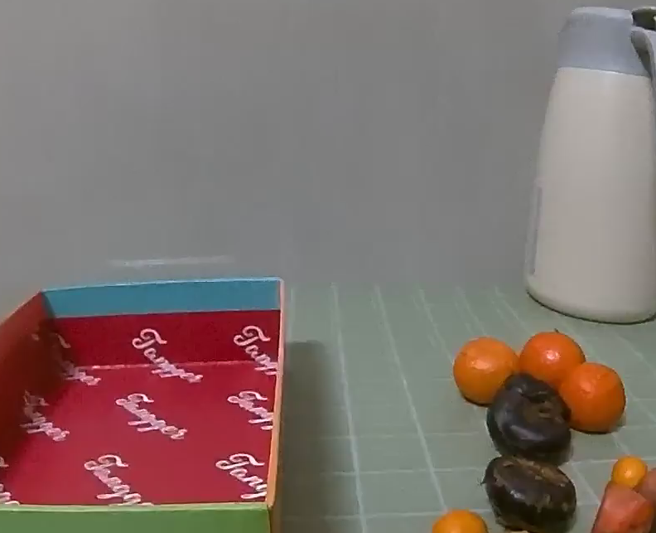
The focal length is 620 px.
[request] Judge whether the point at (479, 229) lies more than 150 cm away from the camera.
[reply] No.
[request] Compute the depth of the point at (482, 271) in camera coordinates. Tell me briefly.
[reply] 60.3 cm from the camera.
[request] For this image, is the point at (244, 419) less than 22 cm away from the camera?
[reply] No.
[request] distance camera the point at (484, 40)
Tell me briefly.
[reply] 55.4 cm, roughly.
[request] In this photo, does the point at (593, 301) lie less than 20 cm from the point the shot was taken from?
[reply] No.
[request] How far off is the point at (108, 156) from whoever took this picture? Tell me briefly.
[reply] That's 58.2 cm.
